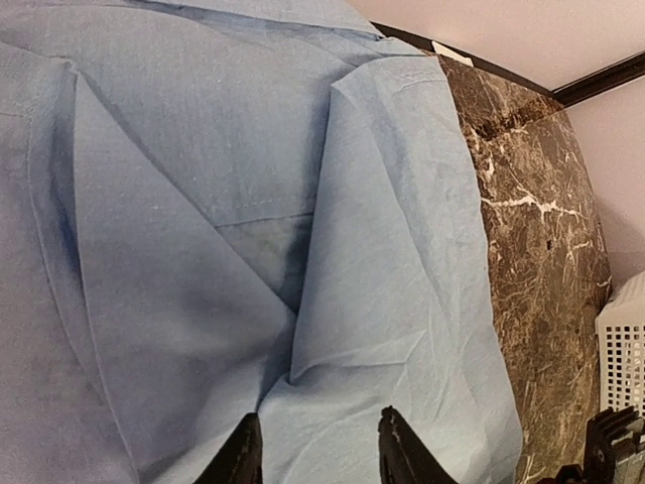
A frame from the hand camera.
The distance from the camera to point (375, 101) is 0.158 m.
The estimated depth of point (480, 238) from the camera is 0.190 m.
Seen from the camera, point (269, 417) lies at a depth of 0.115 m.
Relative to the camera, point (151, 109) sits at a depth of 0.114 m.
